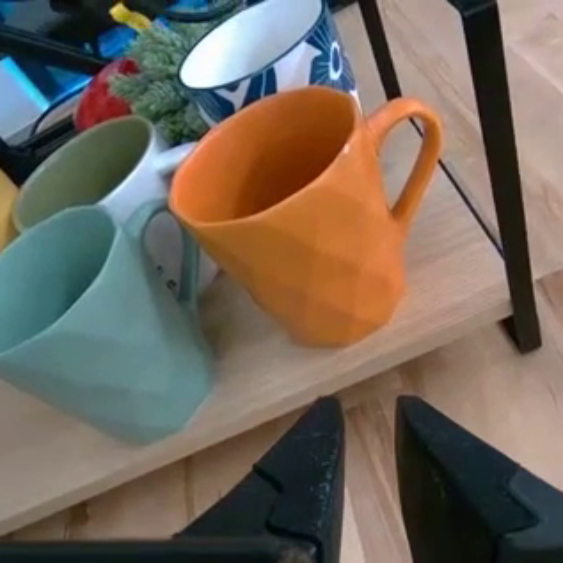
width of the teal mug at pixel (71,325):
4.4 inches.
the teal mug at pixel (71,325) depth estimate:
8.9 inches.
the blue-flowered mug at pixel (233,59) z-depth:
12.3 inches.
